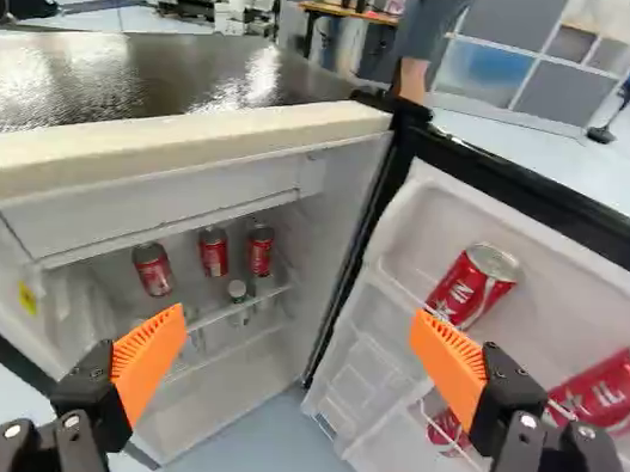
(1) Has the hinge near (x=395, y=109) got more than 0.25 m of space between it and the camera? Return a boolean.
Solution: True
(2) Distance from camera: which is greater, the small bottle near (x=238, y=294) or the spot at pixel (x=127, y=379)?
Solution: My answer is the small bottle near (x=238, y=294).
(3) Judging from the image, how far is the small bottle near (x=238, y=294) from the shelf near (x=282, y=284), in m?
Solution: That's roughly 0.105 m.
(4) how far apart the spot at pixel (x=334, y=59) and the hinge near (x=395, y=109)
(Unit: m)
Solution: Just about 3.353 m.
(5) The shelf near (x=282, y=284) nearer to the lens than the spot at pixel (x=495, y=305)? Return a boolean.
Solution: False
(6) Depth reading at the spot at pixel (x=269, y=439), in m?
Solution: I'd estimate 0.714 m.
